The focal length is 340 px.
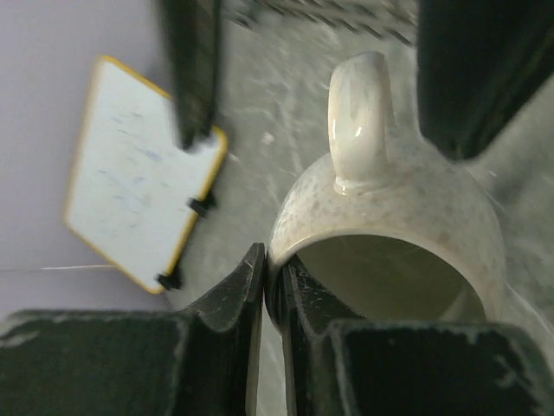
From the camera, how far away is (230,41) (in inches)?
18.23

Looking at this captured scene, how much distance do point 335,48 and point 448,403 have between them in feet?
1.096

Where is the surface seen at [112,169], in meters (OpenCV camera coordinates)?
(-0.239, -0.060, 0.494)

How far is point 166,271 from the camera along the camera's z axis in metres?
0.518

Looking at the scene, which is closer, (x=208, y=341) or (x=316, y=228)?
(x=208, y=341)

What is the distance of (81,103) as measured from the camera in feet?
1.650

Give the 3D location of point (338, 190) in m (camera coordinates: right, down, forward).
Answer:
(0.020, -0.007, 0.111)

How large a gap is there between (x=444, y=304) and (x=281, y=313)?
0.070m

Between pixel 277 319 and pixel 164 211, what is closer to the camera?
pixel 277 319

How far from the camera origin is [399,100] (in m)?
0.262

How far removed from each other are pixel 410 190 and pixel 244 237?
1.056 ft

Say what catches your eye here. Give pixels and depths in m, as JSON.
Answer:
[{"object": "cream-white mug", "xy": [389, 208], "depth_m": 0.101}]

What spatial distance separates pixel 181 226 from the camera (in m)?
0.479

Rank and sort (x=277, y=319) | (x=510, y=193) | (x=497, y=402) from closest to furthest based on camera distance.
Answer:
1. (x=497, y=402)
2. (x=277, y=319)
3. (x=510, y=193)

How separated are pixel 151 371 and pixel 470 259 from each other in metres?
0.098

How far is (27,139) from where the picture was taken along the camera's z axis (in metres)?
0.487

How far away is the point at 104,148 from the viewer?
1.600ft

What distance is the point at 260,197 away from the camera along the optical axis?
0.393 metres
